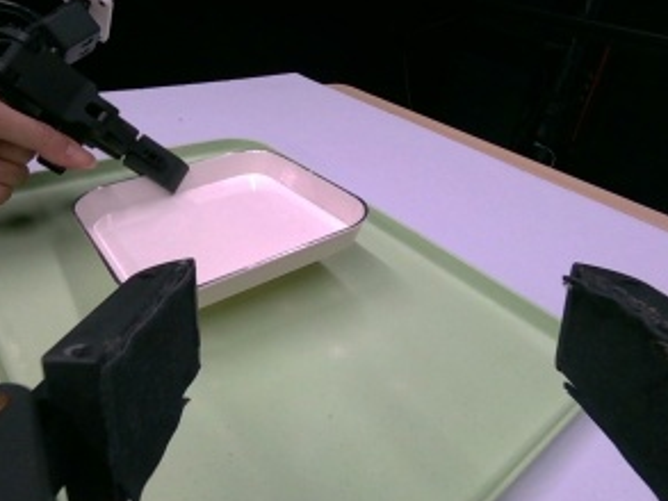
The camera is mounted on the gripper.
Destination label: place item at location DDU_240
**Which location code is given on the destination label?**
DDU_240

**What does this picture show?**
A shallow white dish with a dark rim sits on a pale green tray on a light tabletop, with black gripper jaws in the foreground and a hand beside another black gripper at the left.

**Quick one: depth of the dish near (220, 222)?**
341 millimeters

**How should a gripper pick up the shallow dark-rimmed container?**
Grip it by its raised rim and keep it level while lifting.

